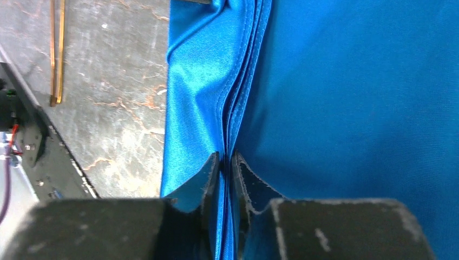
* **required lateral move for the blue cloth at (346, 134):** right
